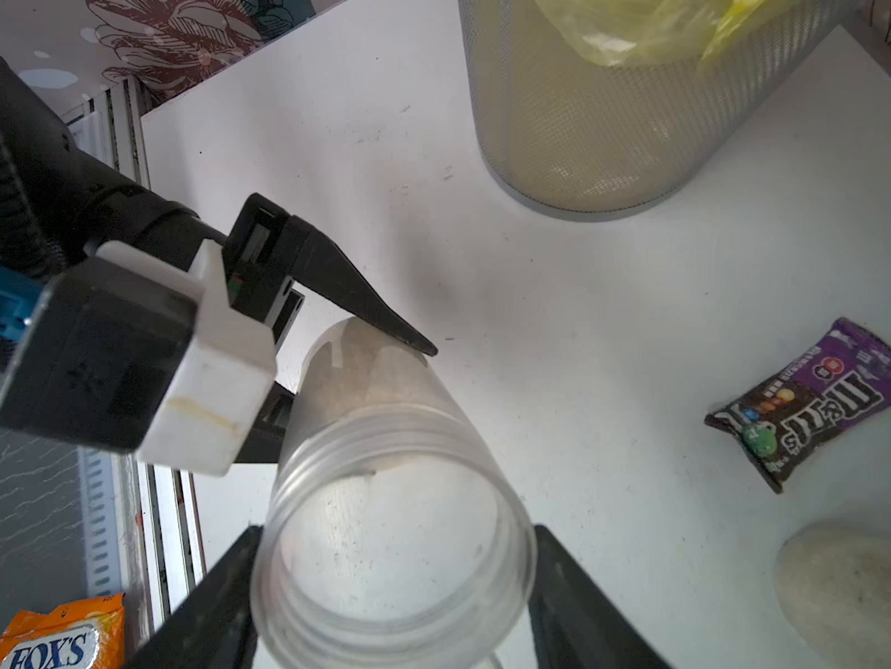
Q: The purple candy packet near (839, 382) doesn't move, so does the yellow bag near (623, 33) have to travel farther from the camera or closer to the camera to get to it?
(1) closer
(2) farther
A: 2
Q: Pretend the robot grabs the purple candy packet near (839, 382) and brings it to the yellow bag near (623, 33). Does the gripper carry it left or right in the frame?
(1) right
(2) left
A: 2
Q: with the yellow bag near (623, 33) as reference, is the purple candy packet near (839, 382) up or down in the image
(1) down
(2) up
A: 1
